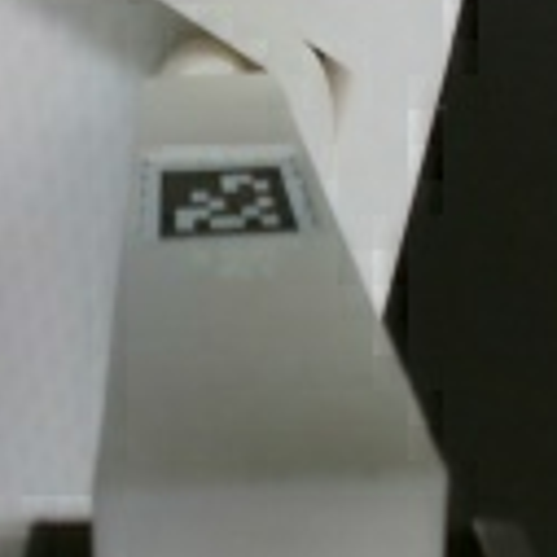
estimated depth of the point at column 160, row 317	0.08 metres
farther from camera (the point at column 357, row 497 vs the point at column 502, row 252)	The point at column 502, row 252
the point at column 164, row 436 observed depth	0.07 metres
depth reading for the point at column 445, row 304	0.21 metres
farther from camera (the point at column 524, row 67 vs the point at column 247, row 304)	The point at column 524, row 67
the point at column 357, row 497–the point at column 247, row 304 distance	0.02 metres
